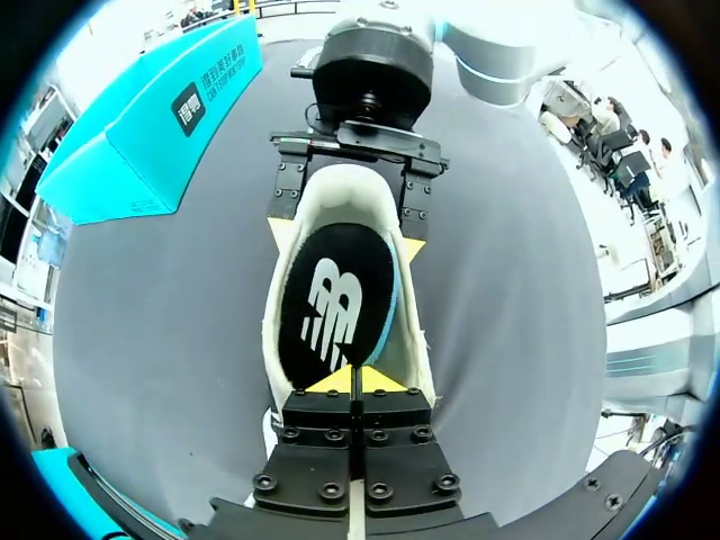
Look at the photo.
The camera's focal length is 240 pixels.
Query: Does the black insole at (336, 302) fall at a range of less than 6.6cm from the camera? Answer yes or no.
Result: No
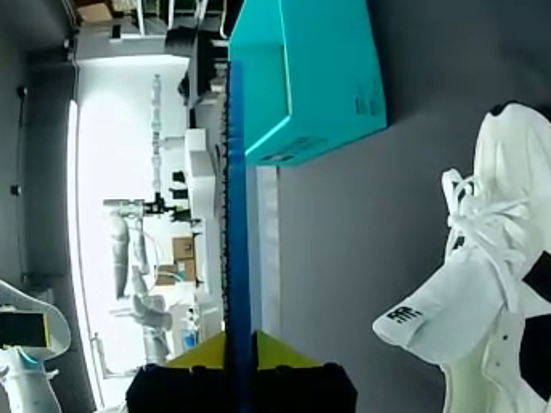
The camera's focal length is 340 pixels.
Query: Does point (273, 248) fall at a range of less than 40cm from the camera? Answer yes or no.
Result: No
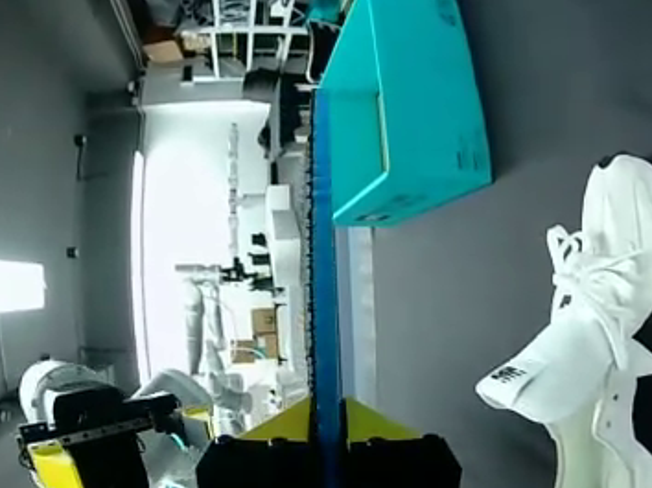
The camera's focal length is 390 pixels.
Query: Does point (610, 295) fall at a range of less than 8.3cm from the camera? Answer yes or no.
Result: No
